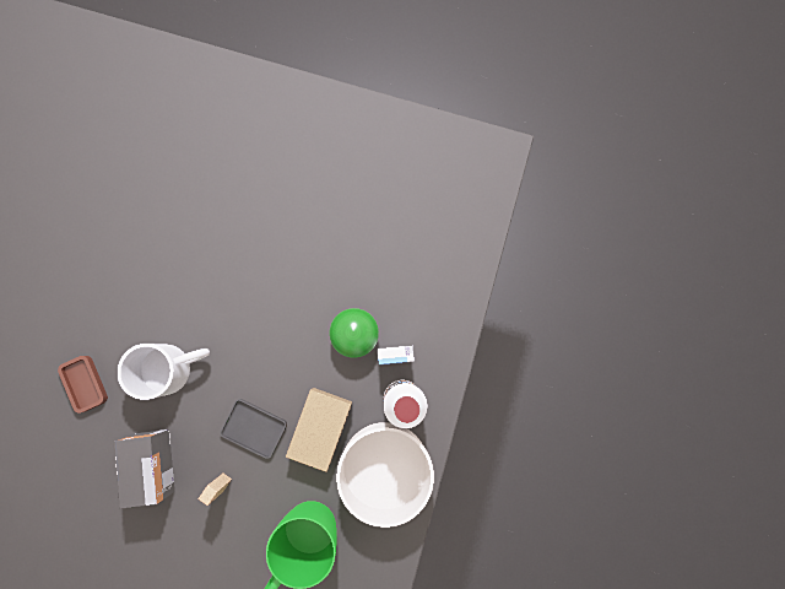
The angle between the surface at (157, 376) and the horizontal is 0°.
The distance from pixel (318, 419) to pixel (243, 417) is 0.11 meters.
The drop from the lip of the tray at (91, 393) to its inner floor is 0.01 meters.
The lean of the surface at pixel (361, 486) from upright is 90°.
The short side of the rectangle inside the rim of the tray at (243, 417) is 0.05 meters.
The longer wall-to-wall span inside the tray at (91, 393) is 0.06 meters.
